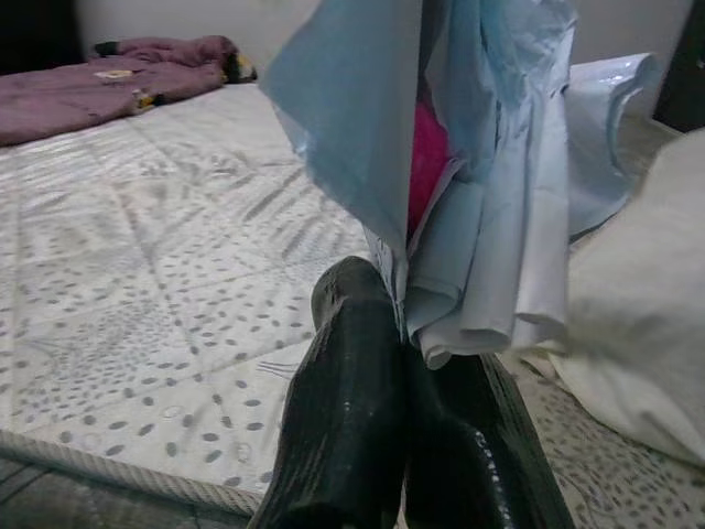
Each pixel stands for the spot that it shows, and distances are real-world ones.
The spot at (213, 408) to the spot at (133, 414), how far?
41 mm
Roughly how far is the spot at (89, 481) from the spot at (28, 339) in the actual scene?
130 mm
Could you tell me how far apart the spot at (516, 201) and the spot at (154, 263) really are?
375 mm
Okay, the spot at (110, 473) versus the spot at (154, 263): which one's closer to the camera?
the spot at (110, 473)
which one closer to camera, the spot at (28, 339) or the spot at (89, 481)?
the spot at (89, 481)
